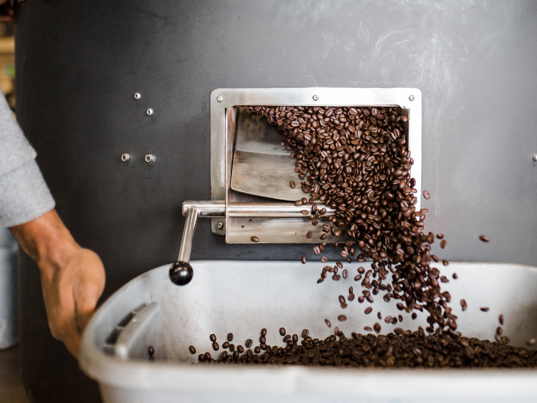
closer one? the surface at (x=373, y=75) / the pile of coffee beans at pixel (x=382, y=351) The pile of coffee beans at pixel (x=382, y=351) is closer.
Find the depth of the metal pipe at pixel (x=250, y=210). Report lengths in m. About 0.742 metres from the camera.
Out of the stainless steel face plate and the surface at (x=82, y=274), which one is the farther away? The stainless steel face plate is further away.
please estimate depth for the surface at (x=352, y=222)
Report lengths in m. The surface at (x=352, y=222) sits about 0.758 metres away.
